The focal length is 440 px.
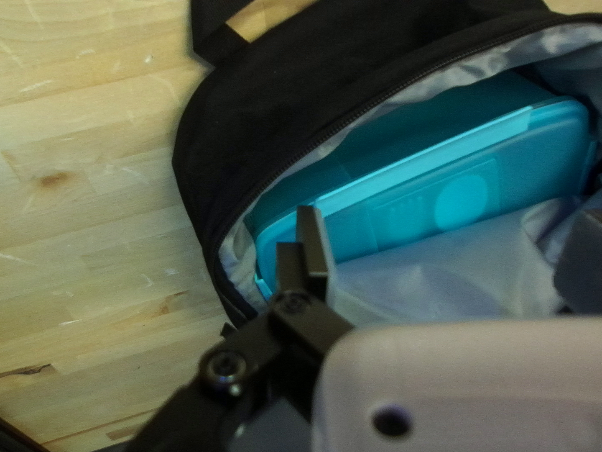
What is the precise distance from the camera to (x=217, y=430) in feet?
0.28

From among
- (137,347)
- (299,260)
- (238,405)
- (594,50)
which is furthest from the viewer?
(137,347)

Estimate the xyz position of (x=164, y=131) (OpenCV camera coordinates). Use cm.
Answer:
(-9.6, -6.7, 30.2)

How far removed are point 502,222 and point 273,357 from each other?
25.9 cm

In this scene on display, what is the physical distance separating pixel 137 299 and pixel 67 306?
62 millimetres

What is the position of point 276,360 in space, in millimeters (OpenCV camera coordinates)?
(-5, 30, 98)

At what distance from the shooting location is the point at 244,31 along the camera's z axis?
0.27 meters

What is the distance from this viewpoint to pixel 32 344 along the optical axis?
41.2 cm

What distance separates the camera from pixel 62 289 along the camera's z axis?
376mm

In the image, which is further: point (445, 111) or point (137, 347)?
point (137, 347)

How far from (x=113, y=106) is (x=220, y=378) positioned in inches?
9.51

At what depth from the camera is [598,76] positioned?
0.25 m

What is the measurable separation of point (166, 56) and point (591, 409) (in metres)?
0.27

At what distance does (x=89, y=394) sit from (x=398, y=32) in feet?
1.64

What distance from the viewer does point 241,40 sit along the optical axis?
26.8 cm

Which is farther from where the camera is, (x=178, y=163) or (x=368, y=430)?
(x=178, y=163)

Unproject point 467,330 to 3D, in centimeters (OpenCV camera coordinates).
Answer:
(2.9, 1.8, 8.1)

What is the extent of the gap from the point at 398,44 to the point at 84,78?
0.636 ft

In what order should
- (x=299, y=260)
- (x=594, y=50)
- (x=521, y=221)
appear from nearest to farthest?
(x=299, y=260)
(x=594, y=50)
(x=521, y=221)

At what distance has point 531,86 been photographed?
27.6 cm

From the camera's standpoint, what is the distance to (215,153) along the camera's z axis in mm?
266

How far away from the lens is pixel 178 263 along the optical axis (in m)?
0.40

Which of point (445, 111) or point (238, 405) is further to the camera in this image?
point (445, 111)
